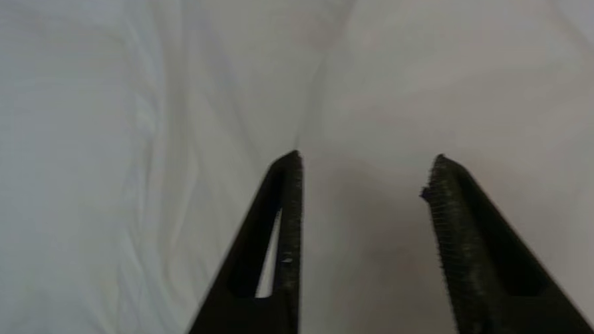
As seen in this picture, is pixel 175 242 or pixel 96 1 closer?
pixel 175 242

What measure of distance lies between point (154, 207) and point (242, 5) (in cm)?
18.8

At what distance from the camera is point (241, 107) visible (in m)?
0.341

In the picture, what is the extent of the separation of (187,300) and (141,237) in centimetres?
5.3

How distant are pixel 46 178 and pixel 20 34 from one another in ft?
0.433

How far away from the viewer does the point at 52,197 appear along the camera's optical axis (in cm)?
31.3

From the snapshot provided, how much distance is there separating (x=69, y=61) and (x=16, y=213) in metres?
0.125

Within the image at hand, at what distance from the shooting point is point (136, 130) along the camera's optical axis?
1.088ft

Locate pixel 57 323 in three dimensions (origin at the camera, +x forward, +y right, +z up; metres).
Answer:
(0.295, -0.158, -0.104)

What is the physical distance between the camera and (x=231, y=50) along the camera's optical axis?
14.23 inches

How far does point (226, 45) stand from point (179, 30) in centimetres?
4.1

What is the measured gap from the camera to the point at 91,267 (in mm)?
297

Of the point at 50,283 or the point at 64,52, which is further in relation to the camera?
the point at 64,52

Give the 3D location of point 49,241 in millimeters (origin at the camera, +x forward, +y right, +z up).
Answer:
(304, -166, -51)

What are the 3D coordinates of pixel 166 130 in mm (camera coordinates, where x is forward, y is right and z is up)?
(332, -96, 27)

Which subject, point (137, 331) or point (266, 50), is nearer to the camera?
point (137, 331)

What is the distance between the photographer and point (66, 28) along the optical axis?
371 millimetres

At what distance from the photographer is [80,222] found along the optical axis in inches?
12.03

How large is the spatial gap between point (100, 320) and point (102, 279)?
27 mm

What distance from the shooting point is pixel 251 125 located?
1.098ft

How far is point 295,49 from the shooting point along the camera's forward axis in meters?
0.362
